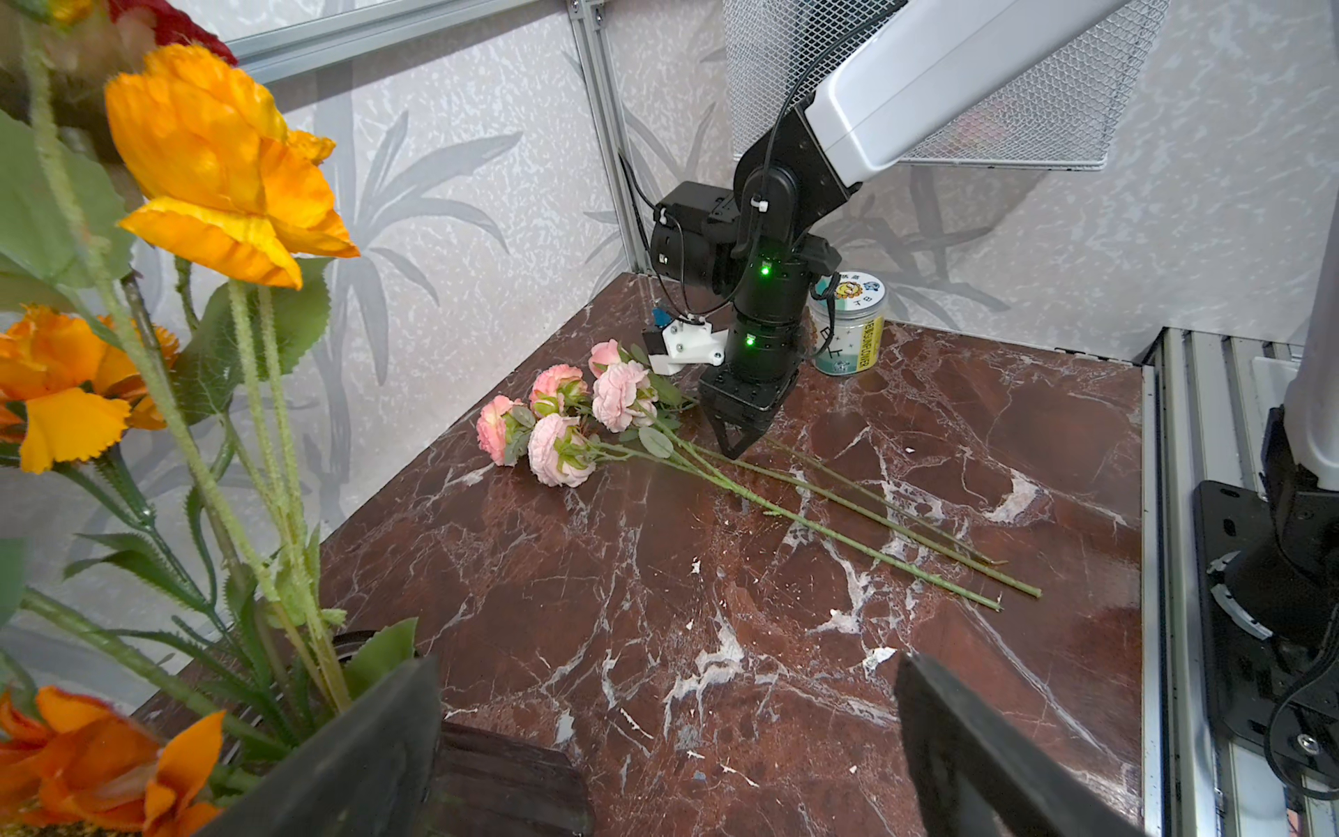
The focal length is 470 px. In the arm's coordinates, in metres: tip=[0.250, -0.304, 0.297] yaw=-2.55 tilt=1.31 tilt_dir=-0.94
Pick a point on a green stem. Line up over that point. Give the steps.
Green stem: pixel (811, 460)
Going straight down, the gripper lands: below the picture
Error right in the picture ≈ 0.101 m
Error up in the picture ≈ 0.286 m
Picture right, in the arm's axes = (cos(yaw), sin(yaw)) = (cos(-2.55), sin(-2.55)) = (-0.830, -0.558)
Picture up, in the arm's axes = (-sin(yaw), cos(yaw)) = (0.558, -0.830)
Move = error right * picture right + error up * picture up = 0.101 * (-0.830, -0.558) + 0.286 * (0.558, -0.830) = (0.076, -0.294) m
New position = tip + move = (0.250, -0.304) + (0.076, -0.294) = (0.326, -0.598) m
Length of the move = sqrt(0.076^2 + (-0.294)^2) = 0.304 m
Lined up to begin with (within 0.02 m)? 0.304 >= 0.02, so no
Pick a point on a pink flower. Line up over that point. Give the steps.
Pink flower: pixel (560, 451)
Going straight down, the gripper lands: below the picture
Error right in the picture ≈ -0.156 m
Error up in the picture ≈ 0.310 m
Picture right, in the arm's axes = (cos(yaw), sin(yaw)) = (cos(-2.55), sin(-2.55)) = (-0.830, -0.558)
Picture up, in the arm's axes = (-sin(yaw), cos(yaw)) = (0.558, -0.830)
Move = error right * picture right + error up * picture up = -0.156 * (-0.830, -0.558) + 0.310 * (0.558, -0.830) = (0.302, -0.170) m
New position = tip + move = (0.250, -0.304) + (0.302, -0.170) = (0.552, -0.474) m
Length of the move = sqrt(0.302^2 + (-0.170)^2) = 0.347 m
Lined up to begin with (within 0.02 m)? 0.347 >= 0.02, so no
